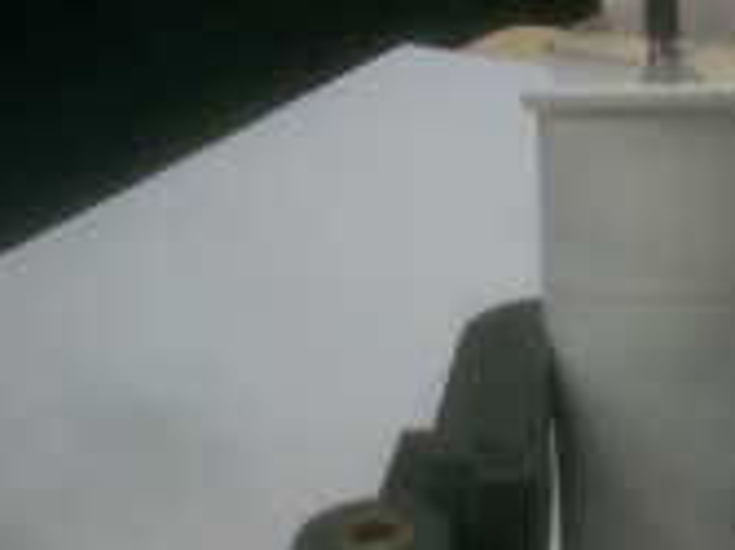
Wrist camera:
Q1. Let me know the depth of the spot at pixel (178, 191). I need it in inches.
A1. Approximately 22.3 inches.

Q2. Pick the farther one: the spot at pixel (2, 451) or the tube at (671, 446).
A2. The spot at pixel (2, 451) is further.

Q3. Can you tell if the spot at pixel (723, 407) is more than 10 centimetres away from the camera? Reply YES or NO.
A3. NO.

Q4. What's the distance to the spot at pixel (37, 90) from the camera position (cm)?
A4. I'd estimate 107.2 centimetres.

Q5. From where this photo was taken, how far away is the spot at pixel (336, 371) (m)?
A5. The depth is 0.370 metres.

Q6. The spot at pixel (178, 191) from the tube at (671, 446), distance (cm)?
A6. roughly 50.5 centimetres

